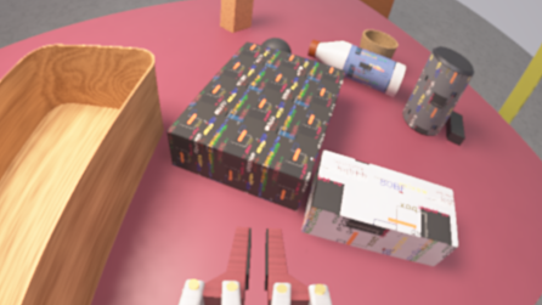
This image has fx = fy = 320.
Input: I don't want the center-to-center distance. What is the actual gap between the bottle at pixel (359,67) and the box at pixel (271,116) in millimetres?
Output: 52 mm
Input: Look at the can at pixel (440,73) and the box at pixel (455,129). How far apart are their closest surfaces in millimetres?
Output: 13 mm
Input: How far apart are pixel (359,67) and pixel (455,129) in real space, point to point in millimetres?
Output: 176 mm
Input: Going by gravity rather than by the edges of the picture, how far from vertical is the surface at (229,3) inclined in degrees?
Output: 1 degree
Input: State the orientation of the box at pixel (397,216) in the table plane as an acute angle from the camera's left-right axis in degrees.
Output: 15 degrees
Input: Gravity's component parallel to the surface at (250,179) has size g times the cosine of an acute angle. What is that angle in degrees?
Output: 0 degrees
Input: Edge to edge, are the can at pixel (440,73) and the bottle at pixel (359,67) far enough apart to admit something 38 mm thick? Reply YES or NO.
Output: NO
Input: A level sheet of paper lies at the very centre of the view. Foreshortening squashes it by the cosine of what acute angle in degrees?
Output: 43 degrees
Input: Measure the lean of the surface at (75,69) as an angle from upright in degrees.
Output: 0 degrees
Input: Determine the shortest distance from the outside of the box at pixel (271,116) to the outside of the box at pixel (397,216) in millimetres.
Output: 5 mm
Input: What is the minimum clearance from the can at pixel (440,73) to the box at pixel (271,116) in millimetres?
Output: 105 mm
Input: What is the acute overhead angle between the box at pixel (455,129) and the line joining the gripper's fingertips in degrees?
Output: 69 degrees
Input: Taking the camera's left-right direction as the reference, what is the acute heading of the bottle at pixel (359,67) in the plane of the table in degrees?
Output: 24 degrees
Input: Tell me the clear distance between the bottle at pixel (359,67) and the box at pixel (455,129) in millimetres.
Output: 98 mm
